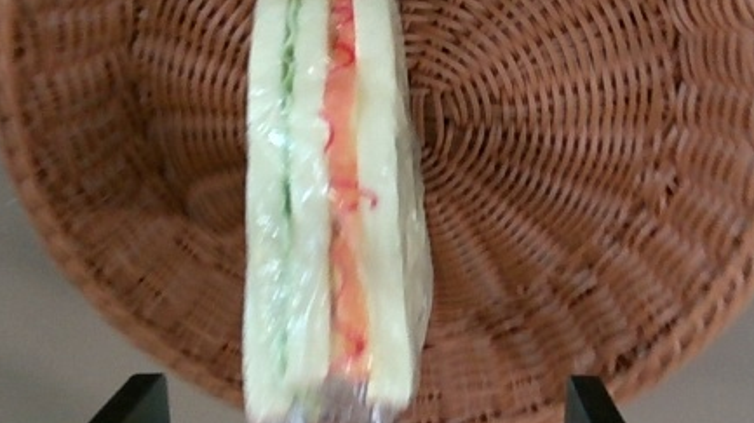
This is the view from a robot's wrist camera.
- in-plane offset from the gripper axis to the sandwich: Left 0.02 m, up 0.03 m
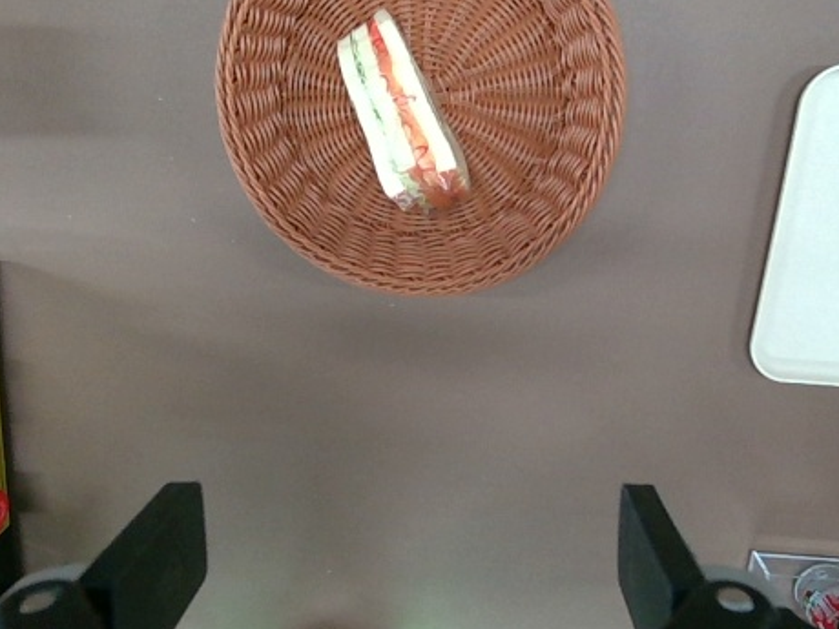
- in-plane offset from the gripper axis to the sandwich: Left 0.03 m, up 0.10 m
